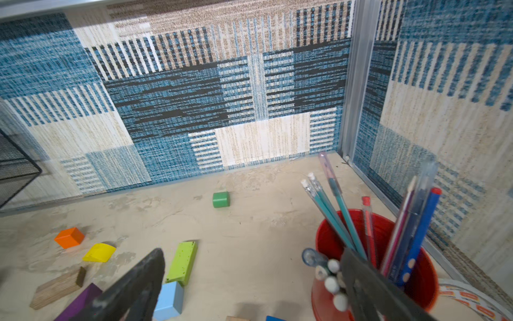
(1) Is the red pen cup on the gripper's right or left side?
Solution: right
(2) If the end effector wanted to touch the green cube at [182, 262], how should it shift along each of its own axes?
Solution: 4.5 inches to the left; 7.0 inches down; 4.9 inches forward
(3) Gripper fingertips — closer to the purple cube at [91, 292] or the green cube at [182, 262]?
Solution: green cube
